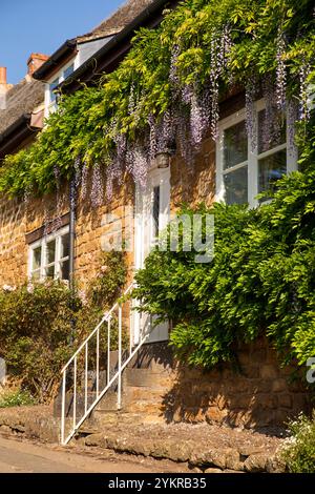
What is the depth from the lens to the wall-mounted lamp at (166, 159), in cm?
896.9
